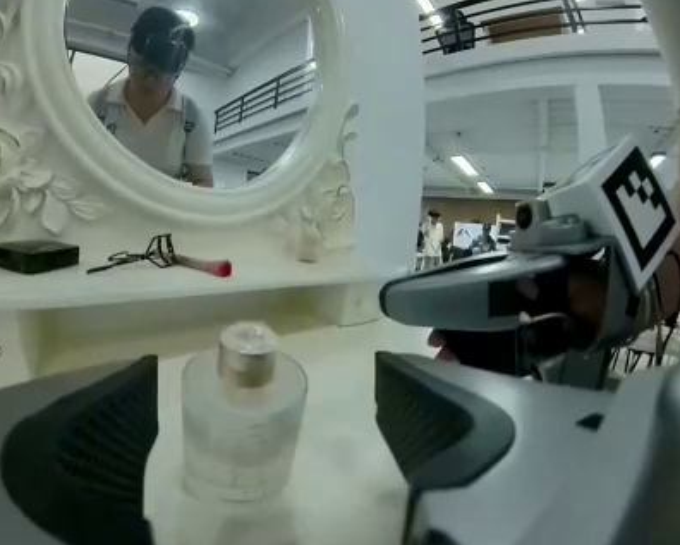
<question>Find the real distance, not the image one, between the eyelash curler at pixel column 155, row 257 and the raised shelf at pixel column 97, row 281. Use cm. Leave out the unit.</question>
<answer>7.5</answer>
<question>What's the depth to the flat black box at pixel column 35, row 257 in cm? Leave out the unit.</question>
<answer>11.5</answer>
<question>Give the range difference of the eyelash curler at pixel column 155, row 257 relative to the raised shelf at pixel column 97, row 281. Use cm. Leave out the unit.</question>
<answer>7.1</answer>
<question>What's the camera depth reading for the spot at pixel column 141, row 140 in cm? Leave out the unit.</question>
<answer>22.8</answer>
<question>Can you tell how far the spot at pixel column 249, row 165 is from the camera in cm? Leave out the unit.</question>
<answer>35.8</answer>
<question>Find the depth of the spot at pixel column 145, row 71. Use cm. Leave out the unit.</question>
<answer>20.4</answer>
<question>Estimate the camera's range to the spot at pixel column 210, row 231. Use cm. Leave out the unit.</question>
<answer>30.3</answer>
